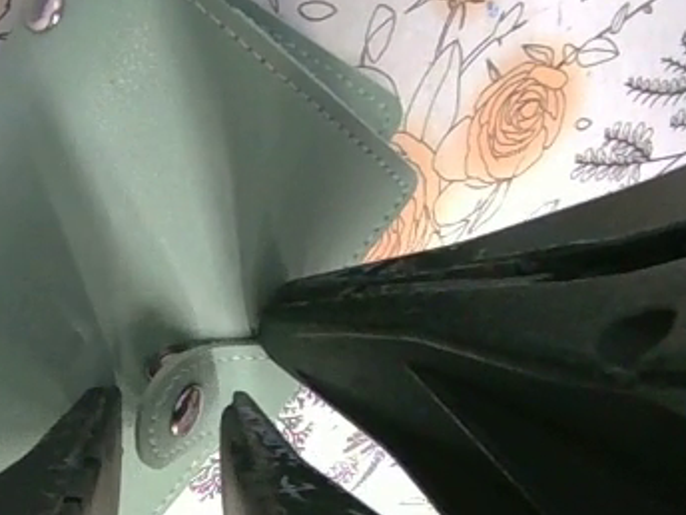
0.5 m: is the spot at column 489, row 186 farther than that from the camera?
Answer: Nope.
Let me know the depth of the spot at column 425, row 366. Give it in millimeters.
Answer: The spot at column 425, row 366 sits about 123 mm away.
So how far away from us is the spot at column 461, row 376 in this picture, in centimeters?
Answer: Depth: 11.9 cm.
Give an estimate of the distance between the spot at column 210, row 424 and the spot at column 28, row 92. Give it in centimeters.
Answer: About 7.4 cm apart.
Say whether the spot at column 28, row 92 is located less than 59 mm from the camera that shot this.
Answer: Nope.
